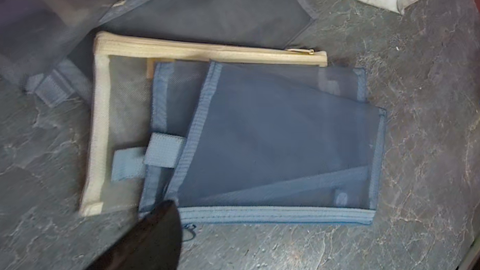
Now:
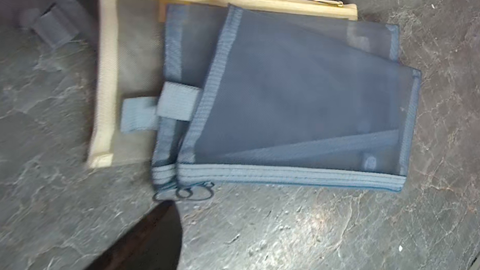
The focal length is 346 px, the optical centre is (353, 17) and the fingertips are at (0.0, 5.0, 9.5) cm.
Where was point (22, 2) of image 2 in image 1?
[28, 68]
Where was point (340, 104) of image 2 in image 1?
[312, 144]
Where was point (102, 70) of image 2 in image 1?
[95, 125]
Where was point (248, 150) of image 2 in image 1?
[228, 193]
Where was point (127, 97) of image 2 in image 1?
[117, 148]
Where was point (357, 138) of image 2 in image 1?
[329, 175]
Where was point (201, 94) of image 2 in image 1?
[185, 142]
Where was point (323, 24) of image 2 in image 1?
[296, 71]
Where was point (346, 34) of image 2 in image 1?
[317, 79]
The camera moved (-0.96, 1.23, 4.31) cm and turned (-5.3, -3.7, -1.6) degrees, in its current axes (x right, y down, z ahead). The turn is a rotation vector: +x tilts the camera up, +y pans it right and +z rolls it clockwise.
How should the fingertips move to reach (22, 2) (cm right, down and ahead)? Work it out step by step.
Same point in image 1: (28, 68)
Lens distortion: small
Without the rotation = (28, 68) rotated by (5.3, 3.7, 1.6) degrees = (69, 26)
Disparity in x = 69 - 22 = 47 px
Pixels from centre = 69 - 353 = -284 px
Depth = (focal length * move right - pixels from centre * move ahead) / disparity = (346 * (-0.96) - (-284) * 4.31) / 47 = (-332.16 - (-1224.04)) / 47 = 891.88 / 47 = 19.0 cm
Right of the camera = (x - centre x) * depth / focal length = (22 - 353) * 19.0 / 346 = -18.2 cm
Down from the camera = (y - centre y) * depth / focal length = (2 - 17) * 19.0 / 346 = -0.8 cm
Offset = (right, down, depth) - fingertips = (-18.2, -0.8, 19.0) - (0.0, 5.0, 9.5) = (-18.2, -5.8, 9.5) cm
Would closing now pinch that exact spot? no
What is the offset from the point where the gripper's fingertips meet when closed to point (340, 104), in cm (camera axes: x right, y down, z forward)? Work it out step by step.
Same point in image 1: (312, 144)
Lens distortion: small
Without the rotation = (312, 144) rotated by (5.3, 3.7, 1.6) degrees = (332, 107)
Disparity in x = 332 - 340 = -8 px, too small to triangulate
Depth ≈ 31.4 cm
Right of the camera ≈ -1.2 cm
Down from the camera ≈ 7.3 cm
Offset = (right, down, depth) - fingertips = (-1.2, 7.3, 31.4) - (0.0, 5.0, 9.5) = (-1.2, 2.3, 21.9) cm
Would closing now pinch that exact spot? no
